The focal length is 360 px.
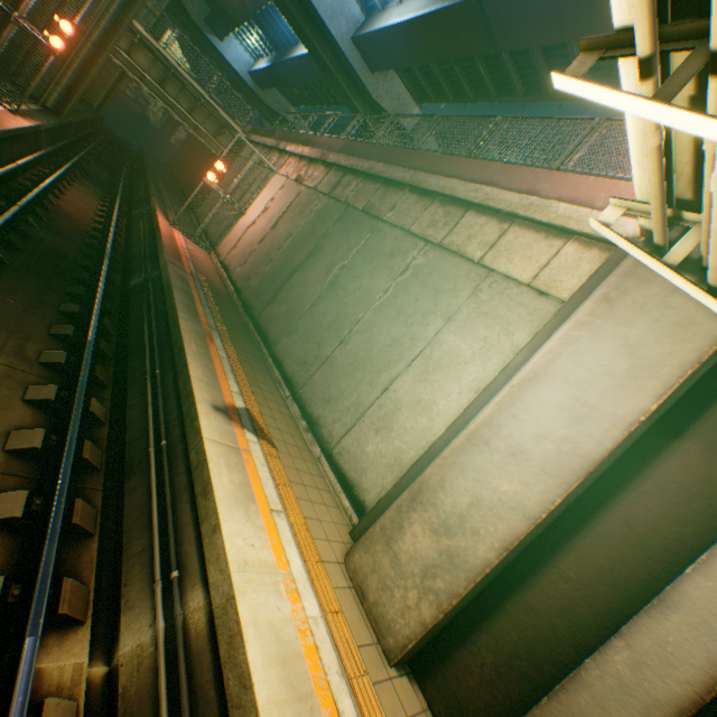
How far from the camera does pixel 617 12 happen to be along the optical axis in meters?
2.70

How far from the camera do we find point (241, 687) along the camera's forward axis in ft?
9.57

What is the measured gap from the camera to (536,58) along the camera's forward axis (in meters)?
14.9

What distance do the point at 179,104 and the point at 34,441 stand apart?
25.5m

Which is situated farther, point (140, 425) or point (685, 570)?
point (140, 425)

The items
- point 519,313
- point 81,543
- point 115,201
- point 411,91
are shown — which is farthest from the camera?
point 411,91

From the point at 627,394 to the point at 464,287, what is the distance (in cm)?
362

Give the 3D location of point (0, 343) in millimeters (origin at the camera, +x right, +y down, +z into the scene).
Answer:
(-5480, -232, 5488)

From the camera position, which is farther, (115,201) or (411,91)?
(411,91)

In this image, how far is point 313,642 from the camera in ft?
11.7

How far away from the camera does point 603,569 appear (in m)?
3.54

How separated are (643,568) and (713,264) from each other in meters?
2.84

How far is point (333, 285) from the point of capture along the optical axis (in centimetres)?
962

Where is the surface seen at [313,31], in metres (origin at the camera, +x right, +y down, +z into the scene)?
(-2.62, -18.87, 20.72)

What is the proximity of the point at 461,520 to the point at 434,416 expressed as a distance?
2017 mm

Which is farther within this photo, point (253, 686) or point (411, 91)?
point (411, 91)

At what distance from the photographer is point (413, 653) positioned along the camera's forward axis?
4.20 m

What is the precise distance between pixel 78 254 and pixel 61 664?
10.1 m

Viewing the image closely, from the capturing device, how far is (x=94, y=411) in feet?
18.0

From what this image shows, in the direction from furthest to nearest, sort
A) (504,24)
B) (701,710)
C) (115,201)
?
1. (115,201)
2. (504,24)
3. (701,710)

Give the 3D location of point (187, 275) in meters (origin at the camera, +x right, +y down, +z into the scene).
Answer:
(-5.32, -2.60, 11.16)

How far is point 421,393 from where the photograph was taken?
6.36 metres

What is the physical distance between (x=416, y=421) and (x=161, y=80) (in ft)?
87.0
